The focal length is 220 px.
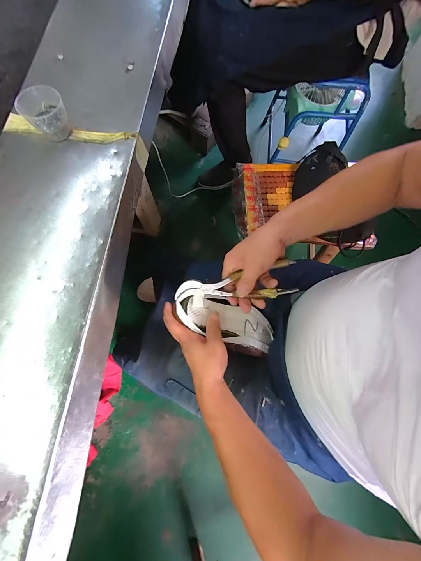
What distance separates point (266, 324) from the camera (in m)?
0.46

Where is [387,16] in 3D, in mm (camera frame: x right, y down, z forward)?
(413, -616, 521)

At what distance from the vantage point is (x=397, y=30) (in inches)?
22.07

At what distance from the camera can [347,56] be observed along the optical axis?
581mm

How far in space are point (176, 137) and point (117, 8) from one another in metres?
0.69

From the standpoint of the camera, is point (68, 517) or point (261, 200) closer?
point (68, 517)

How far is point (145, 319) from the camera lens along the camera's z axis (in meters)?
1.00

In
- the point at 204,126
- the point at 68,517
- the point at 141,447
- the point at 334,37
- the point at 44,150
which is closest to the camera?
the point at 68,517

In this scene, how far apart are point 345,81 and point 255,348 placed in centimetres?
82.1

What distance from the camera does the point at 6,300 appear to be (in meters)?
0.32

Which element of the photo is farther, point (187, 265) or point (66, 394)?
point (187, 265)

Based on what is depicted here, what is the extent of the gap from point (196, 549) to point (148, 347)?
0.83m

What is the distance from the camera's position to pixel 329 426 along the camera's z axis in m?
0.31

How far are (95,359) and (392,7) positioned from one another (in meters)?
0.95

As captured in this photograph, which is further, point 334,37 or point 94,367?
point 334,37

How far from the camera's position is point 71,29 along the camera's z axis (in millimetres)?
385

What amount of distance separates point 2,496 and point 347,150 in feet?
5.39

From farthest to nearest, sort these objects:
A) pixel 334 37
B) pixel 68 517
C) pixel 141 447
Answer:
pixel 141 447 → pixel 334 37 → pixel 68 517

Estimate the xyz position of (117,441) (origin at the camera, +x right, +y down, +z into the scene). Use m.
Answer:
(-0.357, 0.615, 0.853)

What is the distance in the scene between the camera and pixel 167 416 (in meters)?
0.89

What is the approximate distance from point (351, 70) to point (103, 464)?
59.69 inches

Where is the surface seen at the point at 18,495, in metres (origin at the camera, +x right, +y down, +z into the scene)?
(-0.233, 0.261, 0.271)

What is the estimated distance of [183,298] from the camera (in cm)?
37.0
